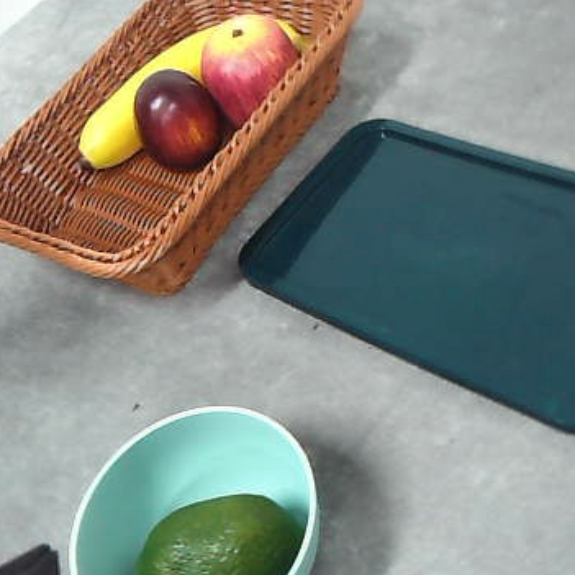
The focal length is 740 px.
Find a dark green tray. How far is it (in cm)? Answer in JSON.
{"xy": [488, 269], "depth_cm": 44.0}
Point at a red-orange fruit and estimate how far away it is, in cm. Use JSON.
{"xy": [248, 61], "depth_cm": 50.2}
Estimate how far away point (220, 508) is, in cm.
34.3
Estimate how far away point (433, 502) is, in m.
0.374
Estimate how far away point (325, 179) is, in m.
0.521
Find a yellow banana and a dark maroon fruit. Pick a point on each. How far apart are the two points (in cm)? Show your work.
Yellow banana: at (128, 105), depth ≈ 54.9 cm
Dark maroon fruit: at (181, 118), depth ≈ 51.5 cm
Gap in the image plane ≈ 5.1 cm
Depth gap = 54.9 − 51.5 = 3.4 cm
Distance = √(gap in the image plane² + depth gap²) = √(5.1² + 3.4²) = 6.1 cm
